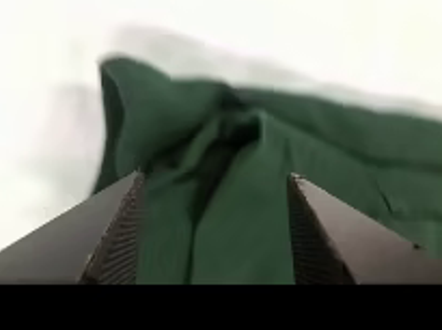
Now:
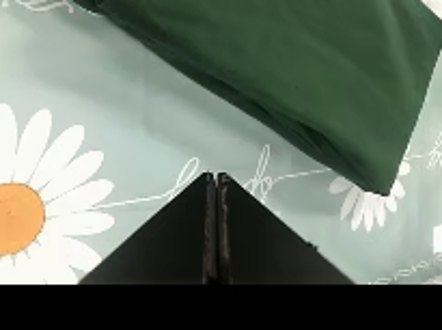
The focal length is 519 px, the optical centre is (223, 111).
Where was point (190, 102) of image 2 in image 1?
out of view
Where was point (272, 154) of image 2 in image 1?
out of view
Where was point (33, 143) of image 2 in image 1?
out of view
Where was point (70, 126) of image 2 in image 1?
out of view
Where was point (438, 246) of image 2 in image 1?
out of view
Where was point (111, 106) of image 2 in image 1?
out of view
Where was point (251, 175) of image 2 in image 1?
out of view
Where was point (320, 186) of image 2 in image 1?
out of view
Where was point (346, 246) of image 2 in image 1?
out of view
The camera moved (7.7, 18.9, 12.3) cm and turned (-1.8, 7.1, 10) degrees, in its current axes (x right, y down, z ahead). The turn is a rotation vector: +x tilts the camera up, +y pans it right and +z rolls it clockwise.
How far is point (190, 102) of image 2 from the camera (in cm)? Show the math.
Same point in image 1: out of view, so can't triangulate
Depth by eye ≈ 33.5 cm
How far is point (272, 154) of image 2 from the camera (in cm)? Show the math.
Same point in image 1: out of view, so can't triangulate
Depth by eye ≈ 38.2 cm
